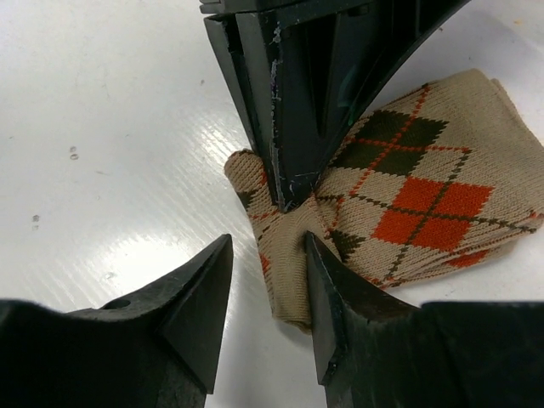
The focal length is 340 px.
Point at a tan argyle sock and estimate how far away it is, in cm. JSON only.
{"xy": [429, 191], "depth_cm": 14.7}
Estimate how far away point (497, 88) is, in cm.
16.1
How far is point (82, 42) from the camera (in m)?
0.208
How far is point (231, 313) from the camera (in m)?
0.159
